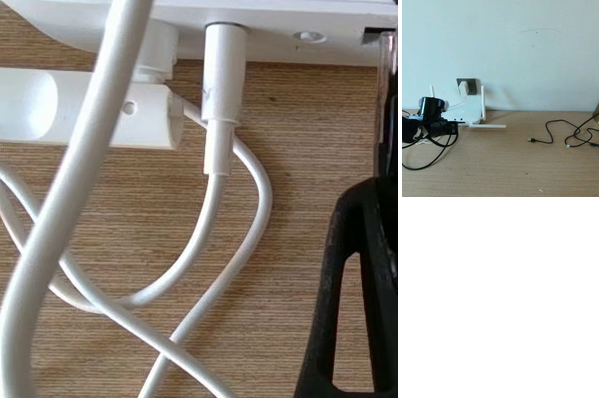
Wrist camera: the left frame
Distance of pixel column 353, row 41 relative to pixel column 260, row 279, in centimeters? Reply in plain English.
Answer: distance from pixel column 260, row 279 to pixel column 353, row 41 is roughly 6.3 centimetres
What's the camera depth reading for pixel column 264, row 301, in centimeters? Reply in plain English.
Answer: The depth of pixel column 264, row 301 is 16.0 centimetres.
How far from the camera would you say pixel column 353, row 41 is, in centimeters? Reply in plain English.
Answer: Pixel column 353, row 41 has a depth from the camera of 13.9 centimetres.
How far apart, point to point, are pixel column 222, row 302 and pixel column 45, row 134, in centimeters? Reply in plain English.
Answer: A straight line from pixel column 222, row 302 to pixel column 45, row 134 would be 5.7 centimetres long.
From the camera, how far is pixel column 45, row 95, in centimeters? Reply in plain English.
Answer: As far as I can tell, pixel column 45, row 95 is 14.4 centimetres from the camera.
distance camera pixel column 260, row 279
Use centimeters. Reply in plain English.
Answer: The range from the camera to pixel column 260, row 279 is 16.1 centimetres.
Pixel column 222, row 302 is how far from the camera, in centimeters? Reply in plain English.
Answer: Pixel column 222, row 302 is at a depth of 16.2 centimetres.
